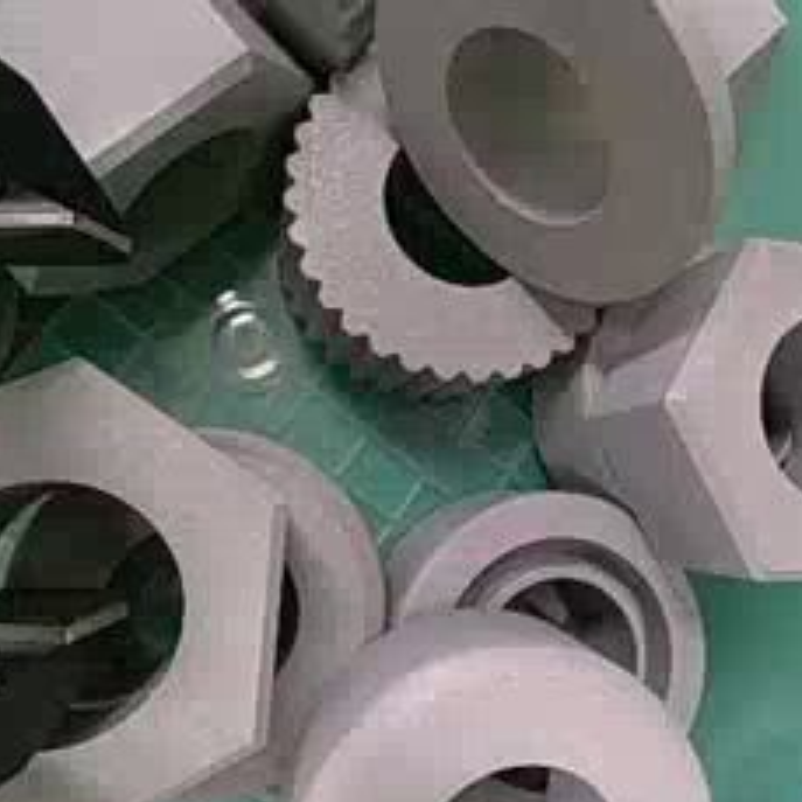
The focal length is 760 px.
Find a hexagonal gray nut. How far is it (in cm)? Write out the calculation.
Position in the image: (765, 488)
Endpoints: (758, 243), (758, 579)
Span in the image = 579 − 243 = 336 px
Physical span ≈ 8.5 cm
Depth = focal length × physical span ÷ span in the image = 760 × 8.5 ÷ 336 = 19.2 cm
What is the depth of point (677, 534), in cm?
20.9
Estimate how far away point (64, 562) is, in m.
0.19
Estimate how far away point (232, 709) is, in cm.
15.1
